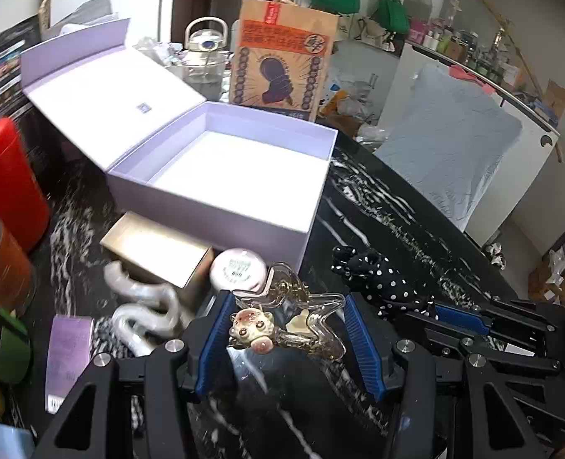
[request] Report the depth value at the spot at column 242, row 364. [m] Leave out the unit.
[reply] 0.176
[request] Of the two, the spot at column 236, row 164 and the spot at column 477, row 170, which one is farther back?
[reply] spot at column 477, row 170
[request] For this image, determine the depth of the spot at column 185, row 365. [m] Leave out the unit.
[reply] 0.069
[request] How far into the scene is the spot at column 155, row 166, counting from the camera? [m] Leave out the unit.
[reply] 0.294
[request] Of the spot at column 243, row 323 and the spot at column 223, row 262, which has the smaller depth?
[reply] spot at column 243, row 323
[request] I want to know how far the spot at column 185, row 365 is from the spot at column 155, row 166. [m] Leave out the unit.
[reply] 0.289
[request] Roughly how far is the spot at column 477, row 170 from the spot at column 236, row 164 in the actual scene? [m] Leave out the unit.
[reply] 0.752
